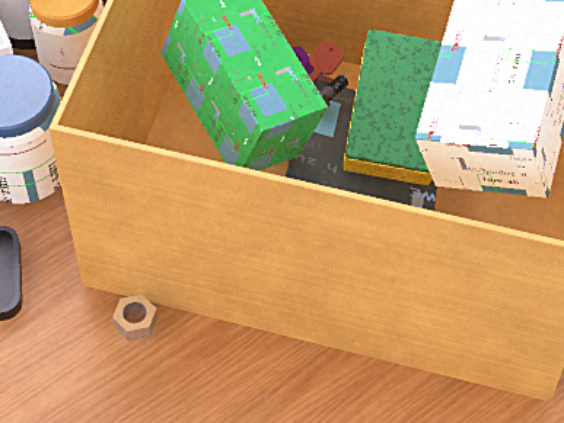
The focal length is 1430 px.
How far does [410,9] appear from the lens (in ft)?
4.157

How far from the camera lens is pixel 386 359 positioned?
1174 mm

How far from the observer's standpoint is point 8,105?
118.3cm

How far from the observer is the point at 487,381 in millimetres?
1157

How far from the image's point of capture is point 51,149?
1.217 metres

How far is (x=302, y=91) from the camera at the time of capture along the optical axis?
1072mm

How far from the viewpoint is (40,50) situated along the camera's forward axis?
130.7cm

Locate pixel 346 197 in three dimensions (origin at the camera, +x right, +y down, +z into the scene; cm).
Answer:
(4.5, -1.0, 100.1)

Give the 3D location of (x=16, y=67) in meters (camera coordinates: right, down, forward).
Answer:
(-0.224, -0.121, 1.205)

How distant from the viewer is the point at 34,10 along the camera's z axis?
1.266 meters

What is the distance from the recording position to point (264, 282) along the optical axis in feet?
3.695
